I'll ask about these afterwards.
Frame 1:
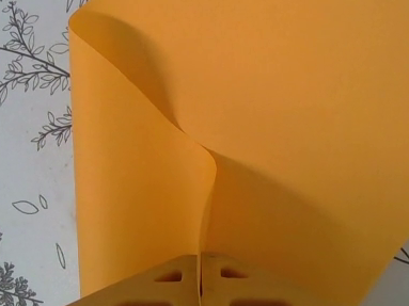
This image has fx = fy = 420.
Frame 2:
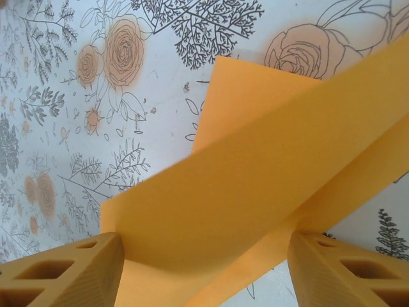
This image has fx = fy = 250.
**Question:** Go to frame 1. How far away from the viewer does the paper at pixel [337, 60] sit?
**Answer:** Looks like 91 mm.

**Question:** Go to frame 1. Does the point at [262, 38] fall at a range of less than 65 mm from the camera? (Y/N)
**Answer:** N

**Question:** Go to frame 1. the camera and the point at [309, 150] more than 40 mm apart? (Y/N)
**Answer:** Y

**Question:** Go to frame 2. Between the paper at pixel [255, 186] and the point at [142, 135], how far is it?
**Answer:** roughly 87 mm

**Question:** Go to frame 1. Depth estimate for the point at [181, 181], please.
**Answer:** Its depth is about 101 mm.

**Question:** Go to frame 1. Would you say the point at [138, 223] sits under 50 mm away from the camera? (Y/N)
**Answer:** N

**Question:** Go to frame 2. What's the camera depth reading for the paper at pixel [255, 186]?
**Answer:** Somewhere near 78 mm.

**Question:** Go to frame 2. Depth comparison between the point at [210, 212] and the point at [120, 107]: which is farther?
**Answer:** I'd go with the point at [120, 107].

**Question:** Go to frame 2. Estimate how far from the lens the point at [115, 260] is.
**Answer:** 87 mm or so.

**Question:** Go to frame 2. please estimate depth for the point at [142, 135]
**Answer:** Around 145 mm.

